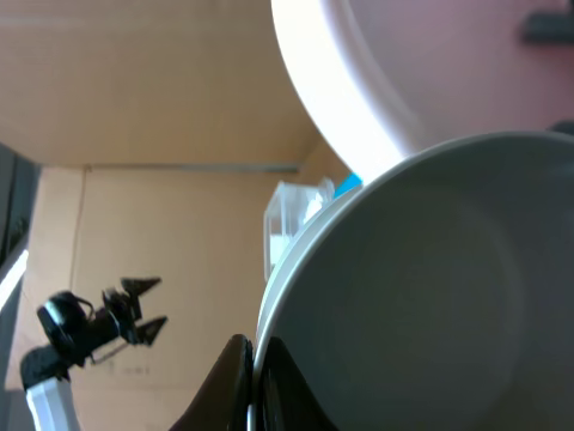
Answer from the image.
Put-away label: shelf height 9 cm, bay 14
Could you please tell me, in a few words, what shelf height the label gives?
9 cm
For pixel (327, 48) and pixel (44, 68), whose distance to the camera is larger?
Pixel (44, 68) lies farther out.
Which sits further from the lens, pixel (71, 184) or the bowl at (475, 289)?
Pixel (71, 184), I'd say.
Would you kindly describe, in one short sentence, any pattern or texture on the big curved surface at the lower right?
It looks smooth and plain grey, with only soft shading and no printed pattern.
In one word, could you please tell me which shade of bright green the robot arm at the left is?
Black
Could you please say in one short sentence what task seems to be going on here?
A gripper seems to be handling a rounded, dish-like object near another one.
